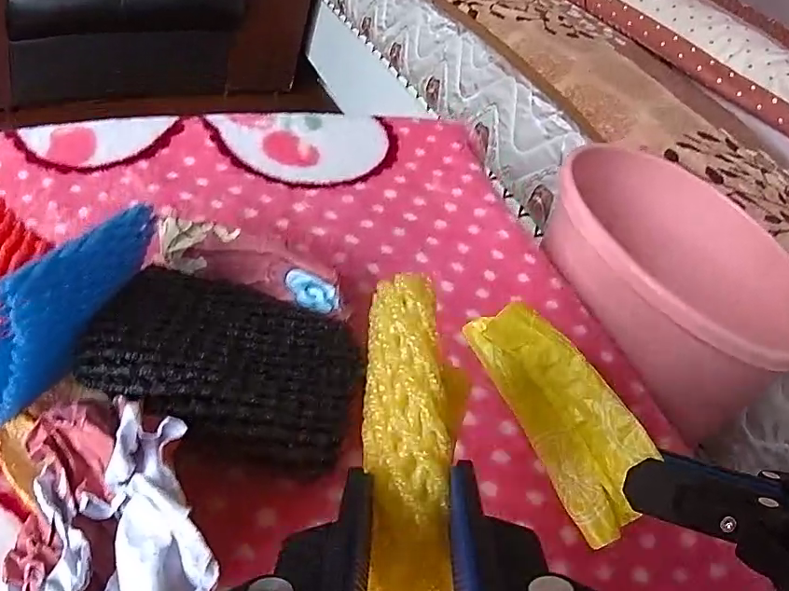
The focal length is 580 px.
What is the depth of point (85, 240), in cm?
17.4
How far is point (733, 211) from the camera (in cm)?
42.3
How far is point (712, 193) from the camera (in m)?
0.428
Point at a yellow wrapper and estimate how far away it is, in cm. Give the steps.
Location: (580, 429)
Edge pixels: (529, 439), (611, 390)
Span in the image = sqrt((611 - 529)^2 + (439 - 390)^2) = 96 px
Real span ≈ 3.4 cm
Depth = focal length * real span / span in the image = 580 * 3.4 / 96 = 20.5 cm
